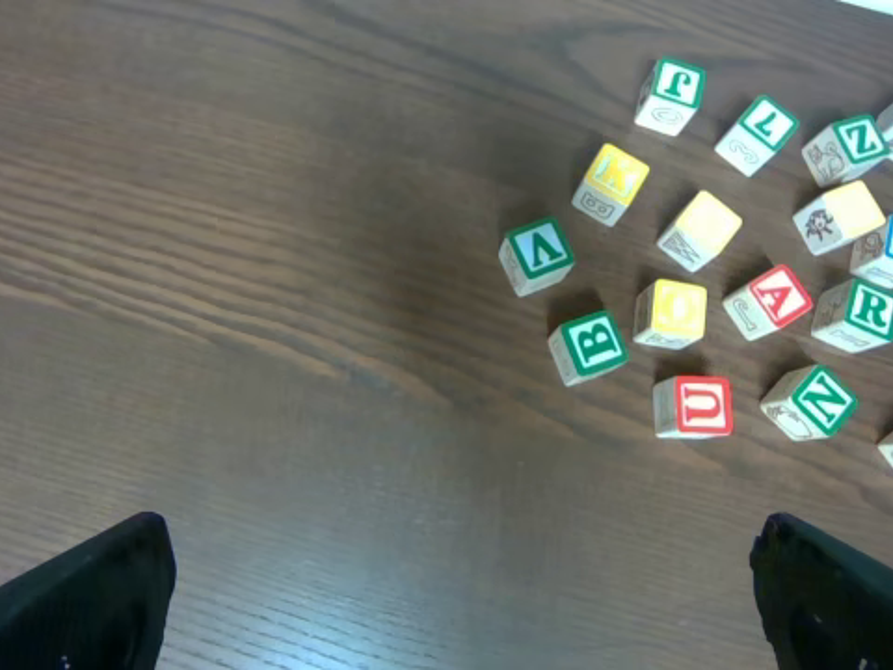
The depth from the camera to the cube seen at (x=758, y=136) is 36.2 cm.
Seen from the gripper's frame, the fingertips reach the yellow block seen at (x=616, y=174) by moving 9.1 cm right, 0.3 cm up and 28.2 cm forward.
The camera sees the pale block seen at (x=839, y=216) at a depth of 35.2 cm.
